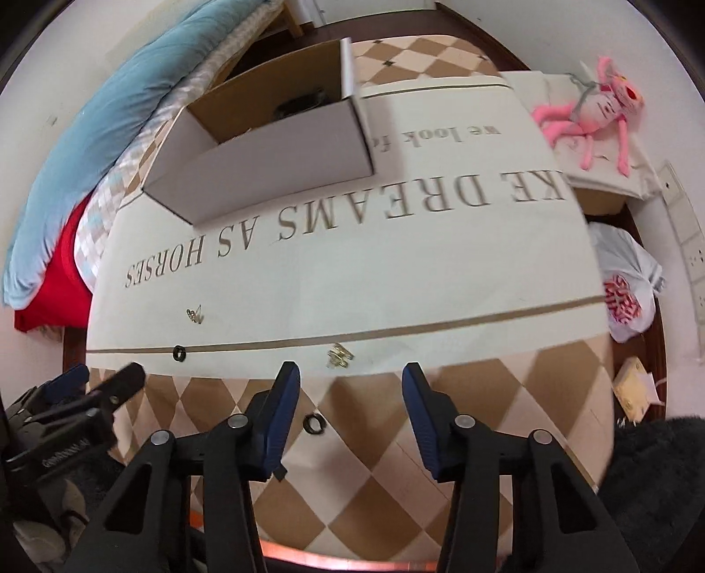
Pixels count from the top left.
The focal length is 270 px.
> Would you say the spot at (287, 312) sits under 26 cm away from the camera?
Yes.
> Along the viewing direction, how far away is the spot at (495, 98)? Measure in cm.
Approx. 17.9 cm.
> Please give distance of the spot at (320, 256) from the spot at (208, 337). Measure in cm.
Approx. 10.5 cm.
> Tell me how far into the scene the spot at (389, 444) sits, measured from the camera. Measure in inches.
Approx. 5.4 in.
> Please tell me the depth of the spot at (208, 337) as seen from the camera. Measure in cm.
Approx. 18.6 cm.
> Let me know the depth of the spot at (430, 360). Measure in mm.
Approx. 144 mm.
